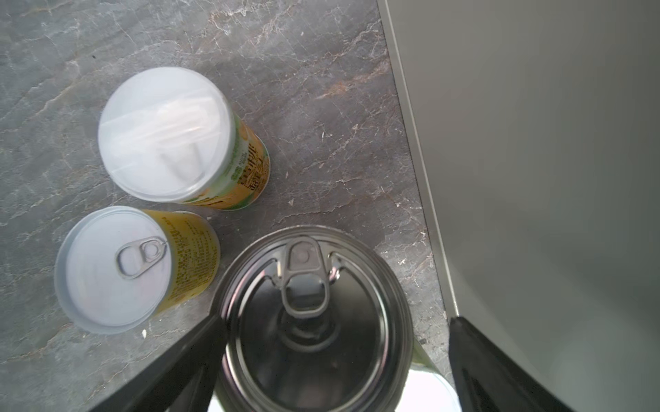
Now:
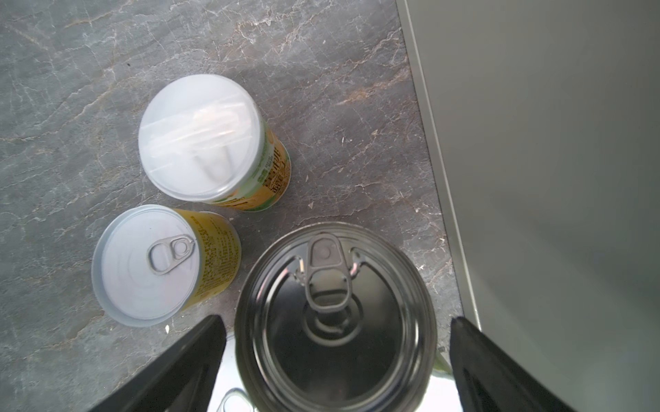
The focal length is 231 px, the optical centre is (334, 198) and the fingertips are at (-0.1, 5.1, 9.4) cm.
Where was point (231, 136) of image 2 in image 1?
[199, 132]
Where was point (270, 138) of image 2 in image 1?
[243, 134]
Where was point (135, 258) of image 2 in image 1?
[102, 262]
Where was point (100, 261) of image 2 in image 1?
[64, 267]
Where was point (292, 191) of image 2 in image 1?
[271, 188]
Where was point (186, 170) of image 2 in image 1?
[152, 169]
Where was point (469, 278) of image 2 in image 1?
[448, 272]
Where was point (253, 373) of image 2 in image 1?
[224, 379]
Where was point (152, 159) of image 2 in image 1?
[115, 158]
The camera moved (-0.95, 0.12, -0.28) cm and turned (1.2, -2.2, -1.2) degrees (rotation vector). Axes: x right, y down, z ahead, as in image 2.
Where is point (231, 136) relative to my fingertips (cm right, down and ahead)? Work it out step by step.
Match in image 1: (199, 132)
Lens distortion: small
With the camera's turn undone = (199, 132) rotated by (-1.2, 2.2, 1.2) degrees = (213, 136)
Disparity in x = 213 − 231 = -18 px
Pixels from centre = 213 − 334 = -121 px
Depth = (focal length × move right − pixels from centre × move ahead) ÷ disparity = (231 × (-0.95) − (-121) × (-0.28)) ÷ (-18) = (-219.45 − 33.88) ÷ (-18) = -253.33 ÷ (-18) = 14.1 cm
Right of the camera ≈ -6.3 cm
Down from the camera ≈ -3.6 cm
Offset = (right, down, depth) − fingertips = (-6.3, -3.6, 14.1) − (-0.1, 5.1, 9.4) = (-6.2, -8.7, 4.7) cm
Between the fingers? no
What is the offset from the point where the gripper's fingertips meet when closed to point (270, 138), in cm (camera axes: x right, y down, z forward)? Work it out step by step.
Match in image 1: (243, 134)
Lens distortion: small
With the camera's turn undone = (243, 134) rotated by (-1.2, 2.2, 1.2) degrees = (255, 138)
Disparity in x = 255 − 270 = -15 px
Pixels from centre = 255 − 334 = -79 px
Depth = (focal length × move right − pixels from centre × move ahead) ÷ disparity = (231 × (-0.95) − (-79) × (-0.28)) ÷ (-15) = (-219.45 − 22.12) ÷ (-15) = -241.57 ÷ (-15) = 16.1 cm
Right of the camera ≈ -4.5 cm
Down from the camera ≈ -3.9 cm
Offset = (right, down, depth) − fingertips = (-4.5, -3.9, 16.1) − (-0.1, 5.1, 9.4) = (-4.4, -9.0, 6.7) cm
Between the fingers? no
